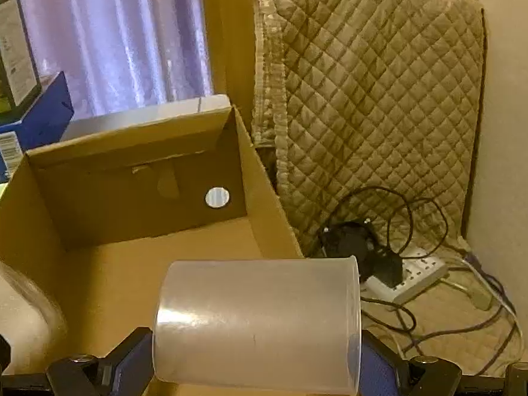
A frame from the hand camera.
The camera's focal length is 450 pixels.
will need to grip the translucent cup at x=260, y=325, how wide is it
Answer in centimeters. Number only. 4.1
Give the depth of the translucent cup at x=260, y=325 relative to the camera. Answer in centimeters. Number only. 12.8
